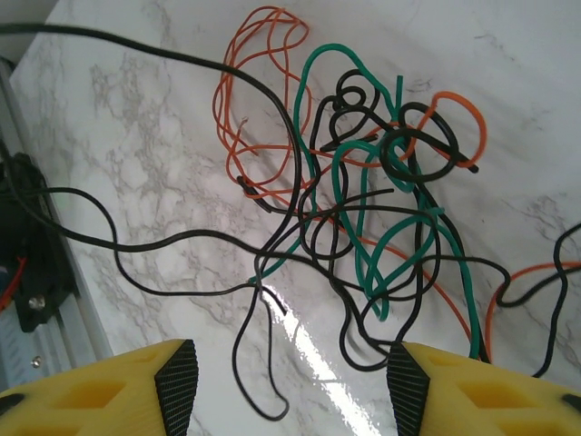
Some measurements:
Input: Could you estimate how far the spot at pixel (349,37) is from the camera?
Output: ~0.220 meters
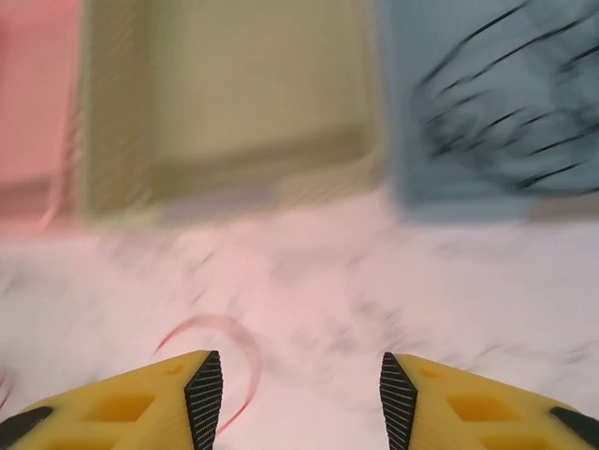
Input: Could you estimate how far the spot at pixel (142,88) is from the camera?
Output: ~0.337 meters
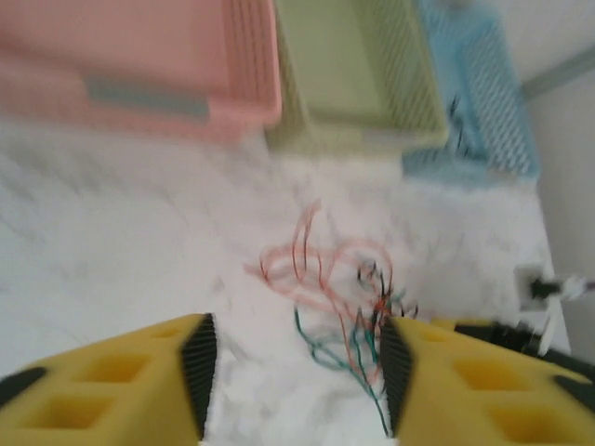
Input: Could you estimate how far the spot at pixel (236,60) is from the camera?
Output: ~0.369 meters
